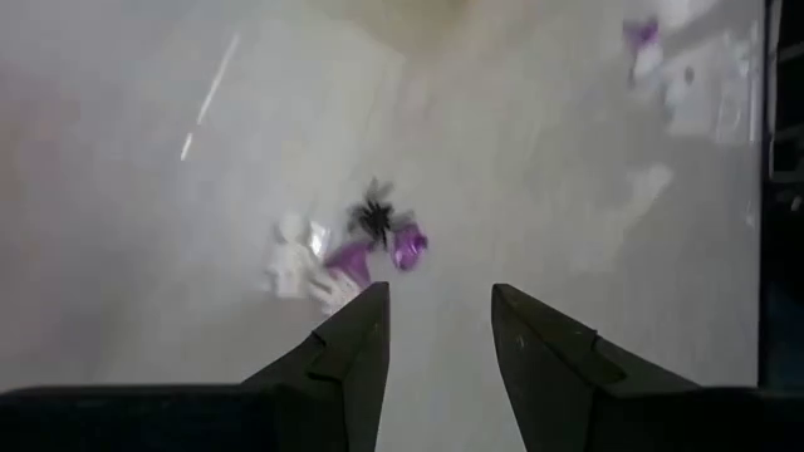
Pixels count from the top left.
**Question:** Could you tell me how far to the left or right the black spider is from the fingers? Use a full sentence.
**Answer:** Lining my fingers up with the black spider takes a sideways move of 26 mm left.

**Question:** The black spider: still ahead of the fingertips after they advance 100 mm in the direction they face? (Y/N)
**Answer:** N.

